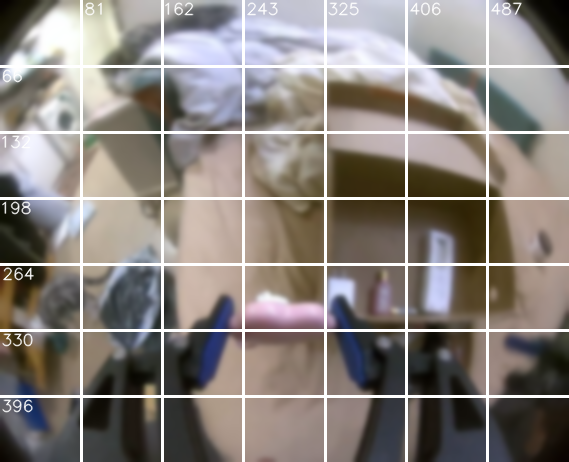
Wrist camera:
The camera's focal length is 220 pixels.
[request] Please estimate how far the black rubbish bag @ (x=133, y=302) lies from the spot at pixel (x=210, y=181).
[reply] 52 centimetres.
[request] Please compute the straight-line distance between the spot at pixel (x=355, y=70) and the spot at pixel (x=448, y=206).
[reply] 31 centimetres.
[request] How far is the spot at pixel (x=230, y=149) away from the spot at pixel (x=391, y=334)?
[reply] 45 centimetres.
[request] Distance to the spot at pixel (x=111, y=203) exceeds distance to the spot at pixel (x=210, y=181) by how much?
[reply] 65 centimetres.
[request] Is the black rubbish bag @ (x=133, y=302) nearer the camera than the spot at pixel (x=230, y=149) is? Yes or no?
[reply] No.
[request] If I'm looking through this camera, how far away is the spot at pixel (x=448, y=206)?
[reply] 28 centimetres.
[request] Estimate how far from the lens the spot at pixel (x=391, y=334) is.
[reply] 24 centimetres.
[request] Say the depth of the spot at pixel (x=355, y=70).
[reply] 31 centimetres.
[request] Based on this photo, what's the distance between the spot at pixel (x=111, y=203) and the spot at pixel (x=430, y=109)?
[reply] 153 centimetres.
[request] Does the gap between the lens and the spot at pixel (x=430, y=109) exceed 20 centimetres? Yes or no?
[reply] Yes.
